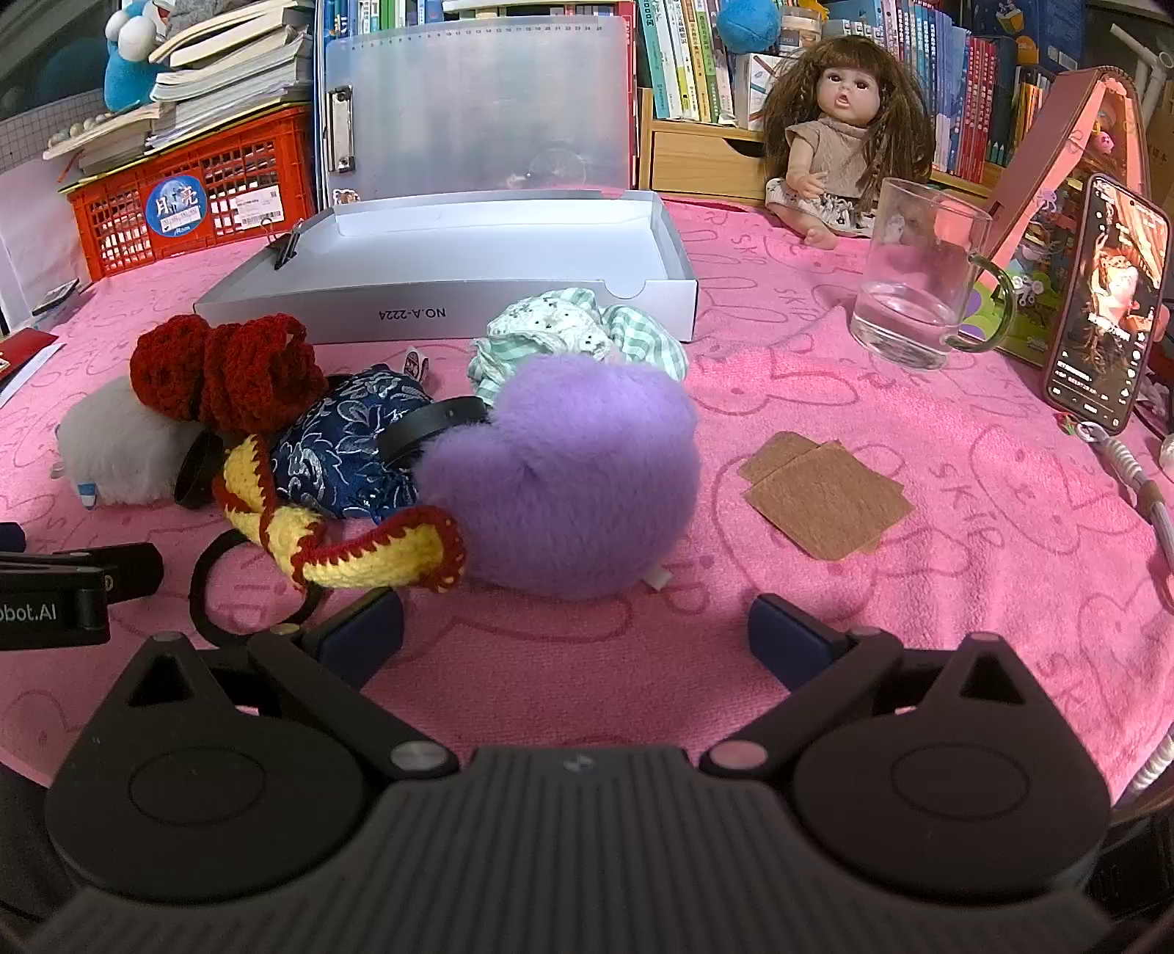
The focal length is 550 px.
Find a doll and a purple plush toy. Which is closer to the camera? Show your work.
Doll: at (845, 120), depth ≈ 41.6 cm
Purple plush toy: at (569, 494), depth ≈ 13.0 cm
Comparison: 13.0 < 41.6
Answer: purple plush toy
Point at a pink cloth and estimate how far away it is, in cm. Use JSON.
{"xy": [1021, 541], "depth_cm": 17.3}
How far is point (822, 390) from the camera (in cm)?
25.2
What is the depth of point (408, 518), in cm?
13.8
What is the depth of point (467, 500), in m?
0.134
